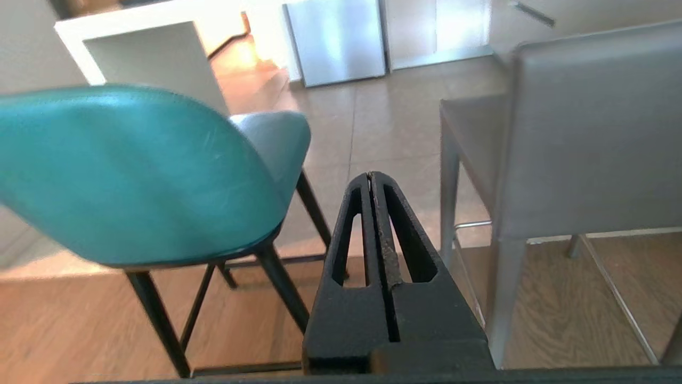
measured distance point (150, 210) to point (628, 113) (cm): 57.5
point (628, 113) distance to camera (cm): 35.5
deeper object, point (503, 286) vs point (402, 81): point (402, 81)
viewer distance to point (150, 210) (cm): 45.2
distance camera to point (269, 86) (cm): 283.0
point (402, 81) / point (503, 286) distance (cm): 208.5
